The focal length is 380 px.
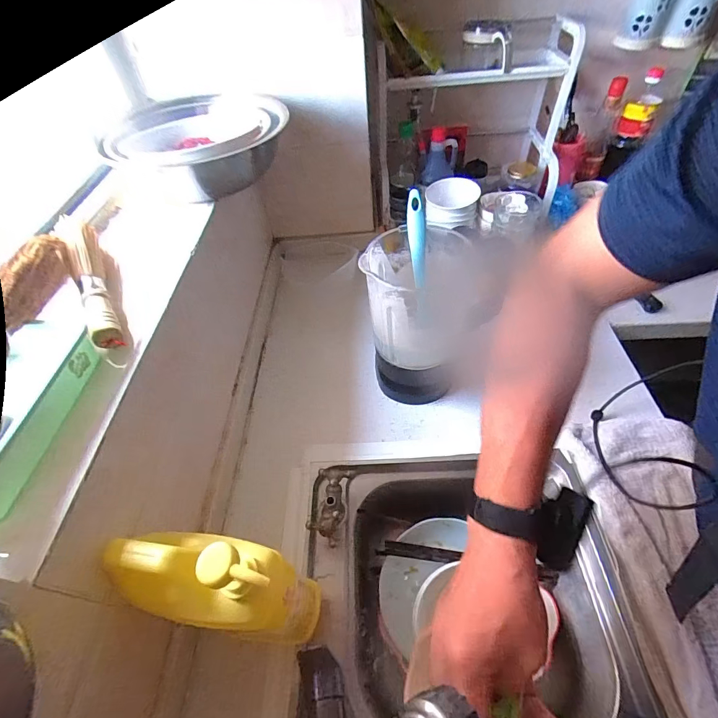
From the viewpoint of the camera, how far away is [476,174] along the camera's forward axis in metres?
0.969

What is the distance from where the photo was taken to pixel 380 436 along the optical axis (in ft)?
2.069

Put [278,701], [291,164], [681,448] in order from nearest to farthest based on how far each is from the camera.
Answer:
[278,701]
[681,448]
[291,164]

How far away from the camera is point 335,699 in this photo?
1.269 feet

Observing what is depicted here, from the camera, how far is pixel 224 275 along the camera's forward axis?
69.8cm

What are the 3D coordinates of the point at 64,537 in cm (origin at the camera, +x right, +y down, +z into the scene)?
(-23.5, 14.3, 30.4)

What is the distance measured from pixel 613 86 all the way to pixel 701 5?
0.555ft

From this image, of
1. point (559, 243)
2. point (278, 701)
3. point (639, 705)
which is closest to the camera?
point (559, 243)

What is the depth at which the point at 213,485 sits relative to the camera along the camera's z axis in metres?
0.559

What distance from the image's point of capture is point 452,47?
85.3 centimetres

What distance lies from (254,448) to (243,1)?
2.025 feet

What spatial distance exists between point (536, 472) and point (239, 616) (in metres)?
0.271

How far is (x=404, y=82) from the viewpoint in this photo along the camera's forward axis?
80.6 cm

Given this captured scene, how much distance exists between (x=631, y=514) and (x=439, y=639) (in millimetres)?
365

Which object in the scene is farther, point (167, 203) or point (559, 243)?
point (167, 203)

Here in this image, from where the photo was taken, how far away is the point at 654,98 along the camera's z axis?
2.885 feet

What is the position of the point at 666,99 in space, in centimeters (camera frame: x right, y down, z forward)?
(73.3, -62.0, 90.9)

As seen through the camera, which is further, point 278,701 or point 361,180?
point 361,180

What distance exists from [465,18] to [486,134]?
26.9cm

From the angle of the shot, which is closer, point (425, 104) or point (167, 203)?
point (167, 203)

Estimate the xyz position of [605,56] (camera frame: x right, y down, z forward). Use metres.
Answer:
(0.566, -0.696, 0.875)

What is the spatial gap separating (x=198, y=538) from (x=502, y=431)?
0.297 metres

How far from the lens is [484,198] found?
855 mm
